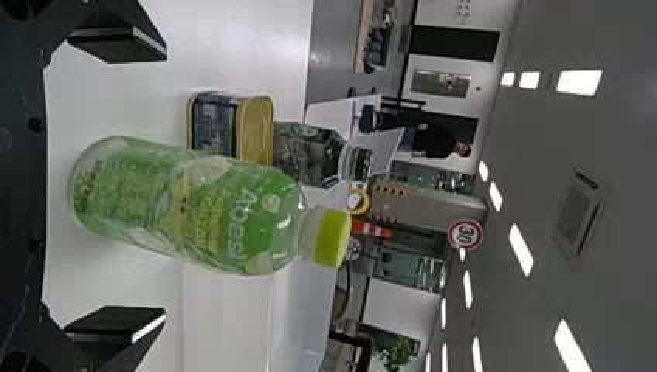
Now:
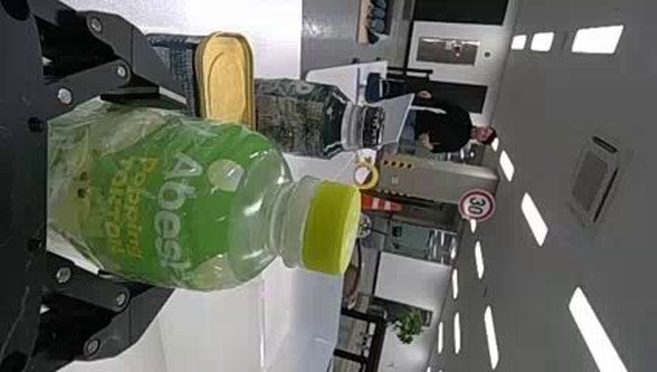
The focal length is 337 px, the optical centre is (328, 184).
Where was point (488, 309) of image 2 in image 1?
[476, 340]
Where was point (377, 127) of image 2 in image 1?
[366, 166]
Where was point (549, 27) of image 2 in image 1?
[536, 66]
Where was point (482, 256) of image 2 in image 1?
[471, 286]
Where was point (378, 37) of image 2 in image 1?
[374, 68]
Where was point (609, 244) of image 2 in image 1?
[592, 277]
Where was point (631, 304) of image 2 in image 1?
[613, 338]
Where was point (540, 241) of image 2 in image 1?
[526, 272]
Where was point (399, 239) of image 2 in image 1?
[388, 265]
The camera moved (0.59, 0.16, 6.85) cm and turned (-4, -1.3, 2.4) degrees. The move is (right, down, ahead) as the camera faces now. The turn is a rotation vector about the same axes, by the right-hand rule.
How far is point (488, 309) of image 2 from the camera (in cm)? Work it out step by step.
In image 1: (476, 340)
Lens distortion: small
With the camera's turn undone = (476, 340) rotated by (4, 1.3, -2.4) degrees = (487, 307)
Shift in y = 307 - 309 = -2 px, too small to triangulate
Depth by eye: about 662.4 cm
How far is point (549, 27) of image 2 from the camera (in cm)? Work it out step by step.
In image 1: (536, 66)
Lens distortion: small
With the camera's turn undone = (536, 66) rotated by (4, 1.3, -2.4) degrees = (547, 28)
Shift in x = 547 - 549 = -2 px, too small to triangulate
Depth by eye: about 607.9 cm
